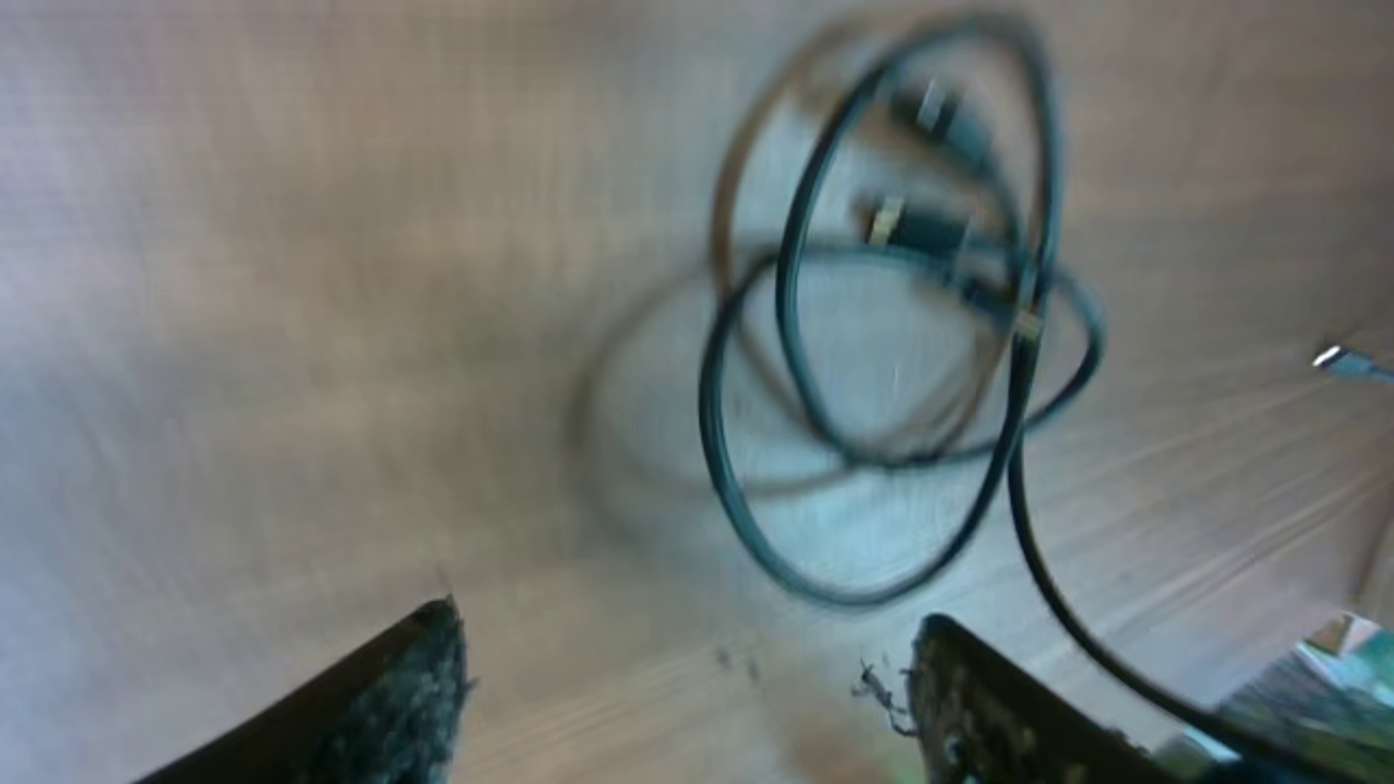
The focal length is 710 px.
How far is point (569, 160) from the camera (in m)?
0.16
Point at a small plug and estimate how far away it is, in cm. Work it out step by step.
Location: (931, 109)
Opposite edges: (930, 144), (963, 101)
Size in the image = sqrt((963 - 930)**2 + (144 - 101)**2) = 54 px
Real size ~ 1.7 cm
Distance = focal length * real size / size in the image = 710 * 1.7 / 54 = 22.4 cm
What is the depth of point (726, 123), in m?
0.18
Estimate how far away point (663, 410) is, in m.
0.20
